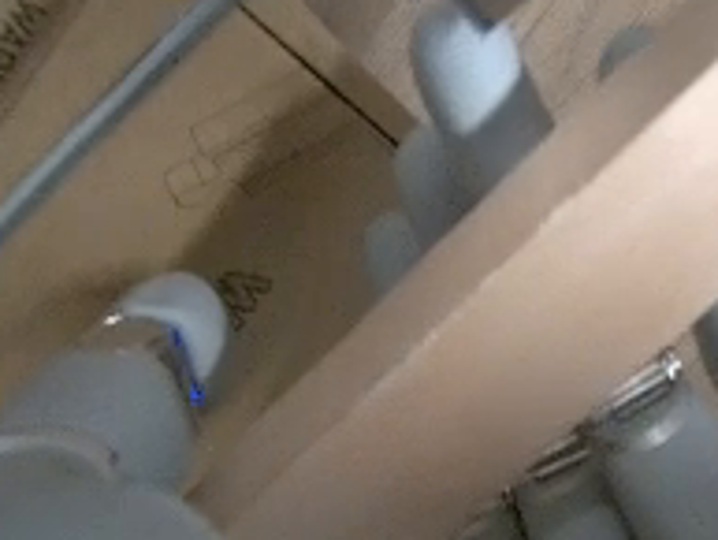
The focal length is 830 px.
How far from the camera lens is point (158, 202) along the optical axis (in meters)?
0.164

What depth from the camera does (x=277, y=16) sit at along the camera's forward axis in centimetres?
15.8

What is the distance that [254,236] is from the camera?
0.578 ft

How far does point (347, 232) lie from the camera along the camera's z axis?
0.186 meters

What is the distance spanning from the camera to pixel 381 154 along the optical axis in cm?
18.1

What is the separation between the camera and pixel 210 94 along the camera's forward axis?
15.9cm

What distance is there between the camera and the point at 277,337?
0.189 m
